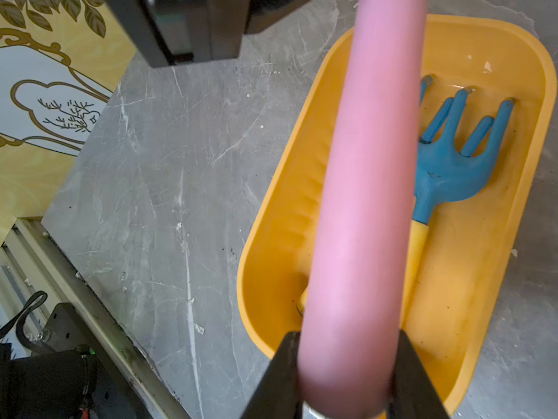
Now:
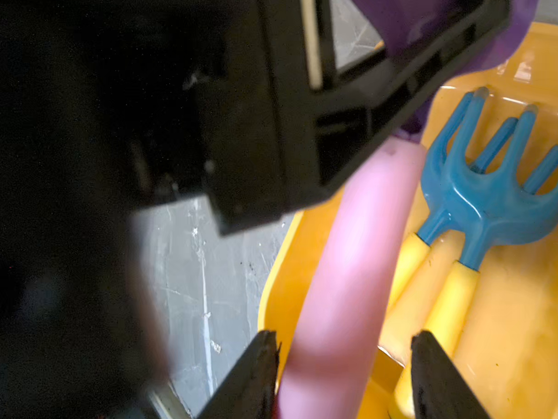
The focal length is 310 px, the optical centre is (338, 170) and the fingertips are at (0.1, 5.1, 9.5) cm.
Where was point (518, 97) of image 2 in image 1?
[456, 83]
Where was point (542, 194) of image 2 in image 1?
[475, 156]
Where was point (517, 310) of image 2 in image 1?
[462, 258]
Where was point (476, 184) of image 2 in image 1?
[424, 152]
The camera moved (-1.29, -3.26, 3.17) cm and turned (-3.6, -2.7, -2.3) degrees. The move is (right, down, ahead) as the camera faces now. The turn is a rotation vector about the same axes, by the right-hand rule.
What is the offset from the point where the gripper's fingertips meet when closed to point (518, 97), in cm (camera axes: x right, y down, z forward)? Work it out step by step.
Same point in image 1: (456, 83)
Lens distortion: small
With the camera's turn undone = (456, 83) rotated by (3.6, 2.7, 2.3) degrees = (480, 65)
Disparity in x = 480 - 518 = -38 px
Pixels from centre = 480 - 338 = 142 px
Depth = (focal length * move right - pixels from centre * move ahead) / disparity = (310 * (-1.29) - 142 * 3.17) / (-38) = (-399.9 - 450.14) / (-38) = -850.04 / (-38) = 22.4 cm
Right of the camera ≈ 13.0 cm
Down from the camera ≈ -4.9 cm
From the fingertips = (right, down, depth) - fingertips = (13.0, -4.9, 22.4) - (0.1, 5.1, 9.5) = (12.9, -10.0, 12.9) cm
Between the fingers? no
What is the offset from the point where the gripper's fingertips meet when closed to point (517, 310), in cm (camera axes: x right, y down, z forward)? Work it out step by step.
Same point in image 1: (462, 258)
Lens distortion: small
With the camera's turn undone = (462, 258) rotated by (3.6, 2.7, 2.3) degrees = (474, 244)
Disparity in y = 244 - 310 = -66 px
Pixels from centre = 244 - 170 = 74 px
Depth = (focal length * move down - pixels from centre * move ahead) / disparity = (310 * (-3.26) - 74 * 3.17) / (-66) = (-1010.6 - 234.58) / (-66) = -1245.18 / (-66) = 18.9 cm
Right of the camera ≈ 11.0 cm
Down from the camera ≈ 7.9 cm
From the fingertips = (right, down, depth) - fingertips = (11.0, 7.9, 18.9) - (0.1, 5.1, 9.5) = (10.9, 2.8, 9.4) cm
Between the fingers? no
